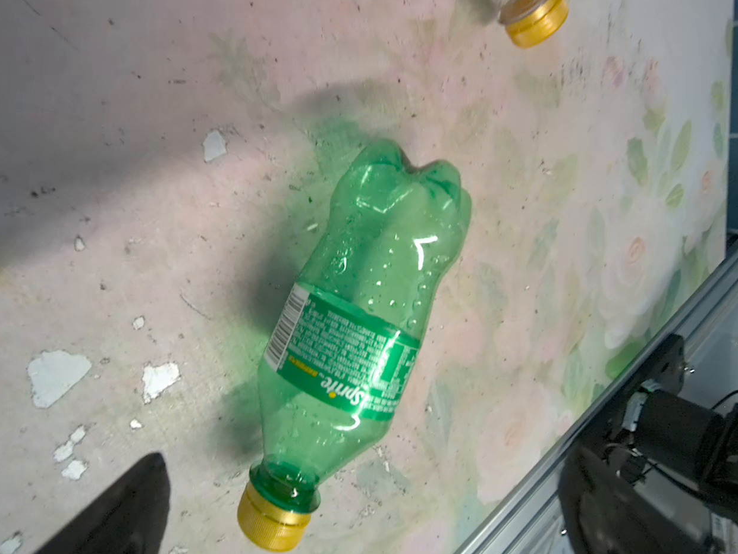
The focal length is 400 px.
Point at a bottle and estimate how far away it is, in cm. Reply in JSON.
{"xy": [344, 346], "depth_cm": 14.7}
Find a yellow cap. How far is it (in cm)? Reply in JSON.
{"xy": [534, 13], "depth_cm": 20.0}
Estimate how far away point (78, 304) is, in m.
0.150
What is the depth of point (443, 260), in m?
0.169
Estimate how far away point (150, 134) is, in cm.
15.4
